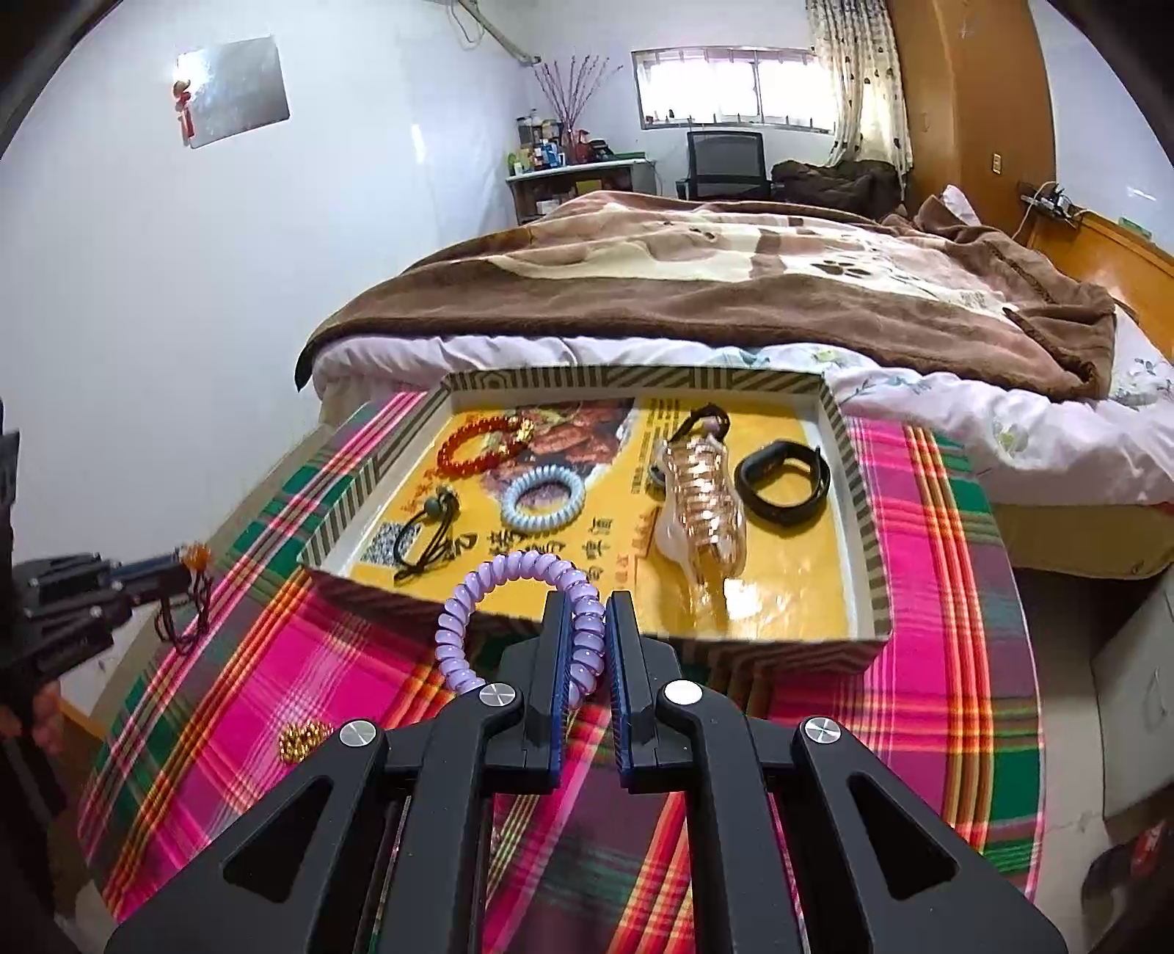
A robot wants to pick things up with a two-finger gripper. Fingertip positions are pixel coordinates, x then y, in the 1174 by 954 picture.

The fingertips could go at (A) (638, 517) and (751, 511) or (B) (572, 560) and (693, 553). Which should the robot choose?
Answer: A

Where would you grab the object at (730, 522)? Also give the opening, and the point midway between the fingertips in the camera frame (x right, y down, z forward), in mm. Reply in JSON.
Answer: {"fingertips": [[648, 536], [748, 520]], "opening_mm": 55, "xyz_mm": [61, 19, 232]}

